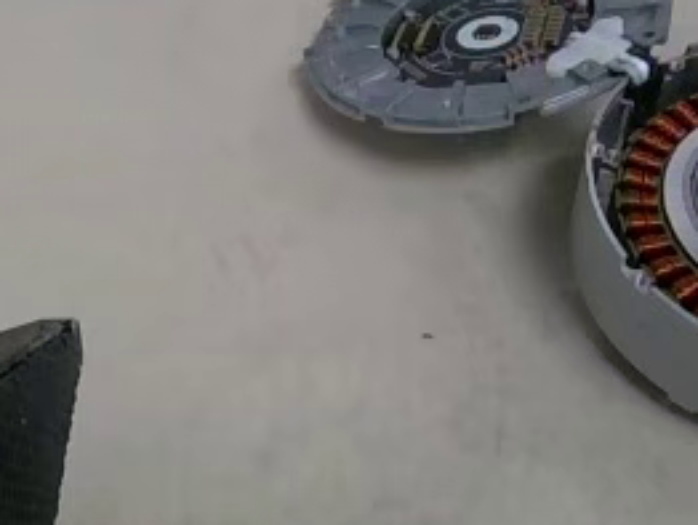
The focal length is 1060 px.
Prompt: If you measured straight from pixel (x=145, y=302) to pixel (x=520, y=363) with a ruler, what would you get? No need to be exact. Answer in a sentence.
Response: I get 8 cm.

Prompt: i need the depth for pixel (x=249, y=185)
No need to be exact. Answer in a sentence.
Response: The camera is 25 cm from pixel (x=249, y=185).

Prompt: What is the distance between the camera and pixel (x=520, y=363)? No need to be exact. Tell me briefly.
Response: Close to 22 cm.

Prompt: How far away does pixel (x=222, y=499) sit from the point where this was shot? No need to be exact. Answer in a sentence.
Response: It's 20 cm away.

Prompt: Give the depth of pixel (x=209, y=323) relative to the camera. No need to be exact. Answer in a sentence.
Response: It's about 23 cm away.

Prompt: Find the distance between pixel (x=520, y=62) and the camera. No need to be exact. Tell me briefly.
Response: 25 cm.

